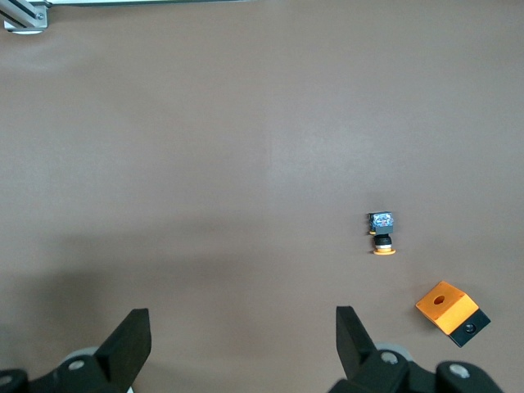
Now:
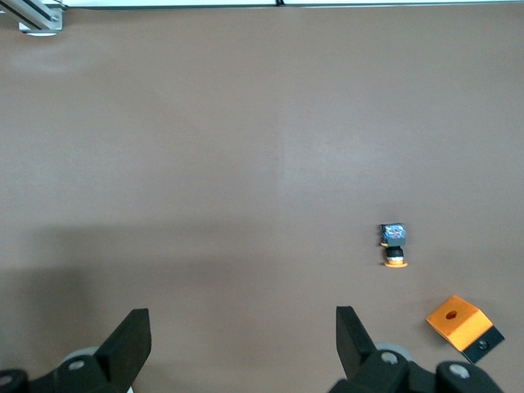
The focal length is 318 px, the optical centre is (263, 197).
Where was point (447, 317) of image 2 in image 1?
[435, 302]
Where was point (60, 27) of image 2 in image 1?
[45, 25]
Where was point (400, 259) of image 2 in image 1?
[389, 247]
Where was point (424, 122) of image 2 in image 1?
[409, 111]
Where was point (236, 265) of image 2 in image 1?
[227, 257]
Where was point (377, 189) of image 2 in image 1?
[364, 179]
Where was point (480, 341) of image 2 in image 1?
[466, 324]
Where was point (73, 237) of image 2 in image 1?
[66, 234]
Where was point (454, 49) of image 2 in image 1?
[438, 38]
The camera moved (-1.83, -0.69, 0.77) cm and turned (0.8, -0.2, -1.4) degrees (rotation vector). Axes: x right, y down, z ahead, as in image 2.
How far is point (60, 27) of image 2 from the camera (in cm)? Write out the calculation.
In image 1: (45, 25)
Lens distortion: small
With the camera's turn undone = (45, 25) rotated by (-0.8, 0.2, 1.4) degrees = (52, 26)
Parallax in x = 52 − 60 = -8 px, too small to triangulate
Depth by eye ≈ 58.3 cm
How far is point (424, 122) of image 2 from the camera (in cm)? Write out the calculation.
In image 1: (409, 111)
Lens distortion: small
With the camera's turn undone = (409, 111) rotated by (-0.8, 0.2, 1.4) degrees = (412, 119)
Parallax in x = 412 − 424 = -12 px
Pixels from centre = 412 − 263 = 149 px
Depth = (focal length × move right − pixels from centre × move ahead) / parallax = (318 × (-1.83) − 149 × 0.77) / (-12) = (-581.94 − 114.73) / (-12) = -696.67 / (-12) = 58.1 cm
